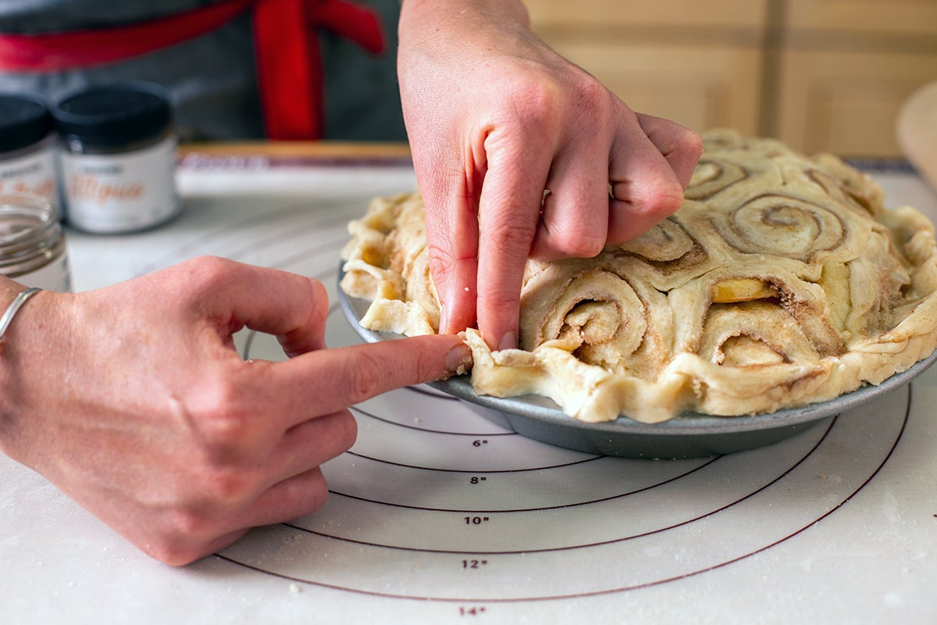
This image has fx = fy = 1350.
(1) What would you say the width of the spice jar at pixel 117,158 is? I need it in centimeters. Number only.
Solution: 5.6
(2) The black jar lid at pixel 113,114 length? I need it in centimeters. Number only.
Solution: 5.6
